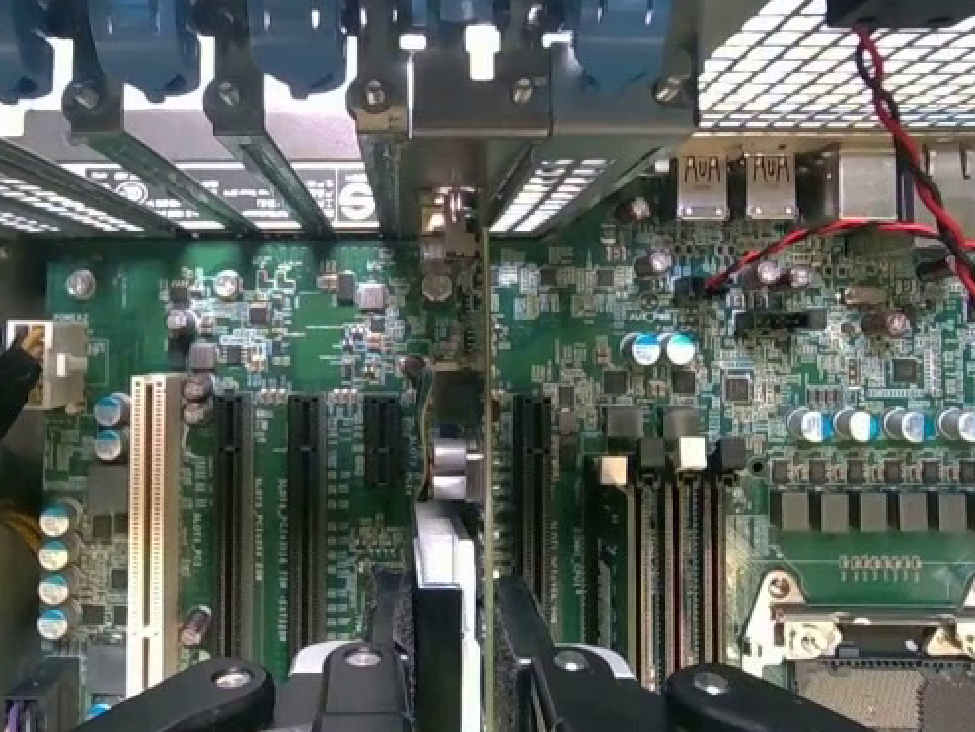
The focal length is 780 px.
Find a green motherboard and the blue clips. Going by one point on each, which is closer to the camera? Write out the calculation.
Green motherboard: at (328, 334), depth ≈ 21.7 cm
Blue clips: at (133, 18), depth ≈ 9.5 cm
Comparison: 9.5 < 21.7
Answer: blue clips
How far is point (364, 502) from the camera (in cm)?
21.4
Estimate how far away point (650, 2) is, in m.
0.094
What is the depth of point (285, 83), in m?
0.103
